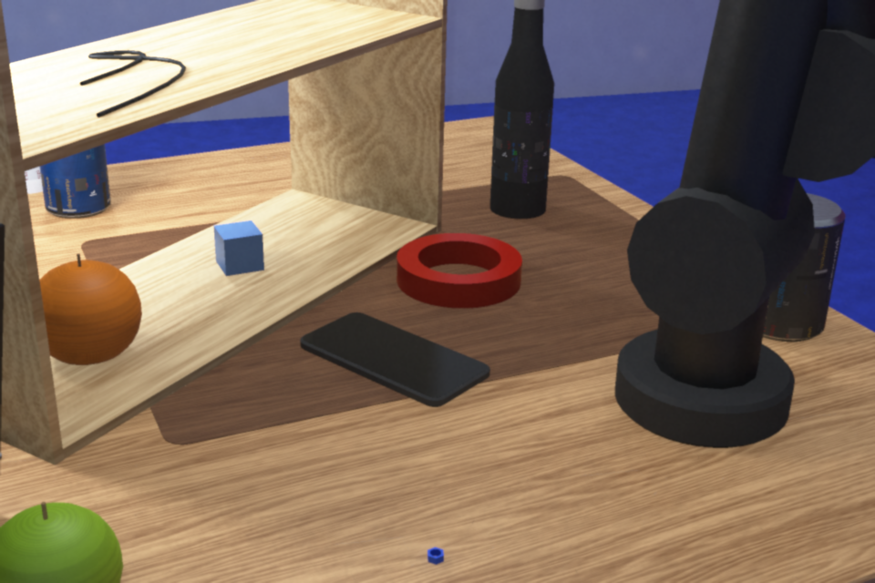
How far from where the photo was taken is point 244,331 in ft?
3.14

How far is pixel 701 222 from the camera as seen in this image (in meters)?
0.77

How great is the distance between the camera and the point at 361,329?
96.4 centimetres

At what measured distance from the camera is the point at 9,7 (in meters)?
3.89

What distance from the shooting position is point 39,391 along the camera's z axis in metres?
0.77

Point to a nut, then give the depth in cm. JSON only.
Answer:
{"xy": [433, 553], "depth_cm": 71.3}

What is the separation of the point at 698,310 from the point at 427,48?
1.420 feet

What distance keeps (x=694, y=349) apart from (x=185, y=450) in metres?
0.36

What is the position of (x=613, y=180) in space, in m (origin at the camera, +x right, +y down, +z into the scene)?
(0.570, -0.358, 3.766)

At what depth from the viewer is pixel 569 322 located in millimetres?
1003

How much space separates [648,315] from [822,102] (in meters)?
0.32

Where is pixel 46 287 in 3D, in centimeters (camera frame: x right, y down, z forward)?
(-29.0, -0.3, 86.4)

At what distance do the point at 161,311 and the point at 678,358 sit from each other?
1.425ft

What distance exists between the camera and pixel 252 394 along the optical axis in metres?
0.88

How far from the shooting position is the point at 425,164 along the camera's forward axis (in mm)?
1152

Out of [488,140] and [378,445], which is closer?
[378,445]

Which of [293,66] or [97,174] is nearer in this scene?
[293,66]

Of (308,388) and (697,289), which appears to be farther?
(308,388)
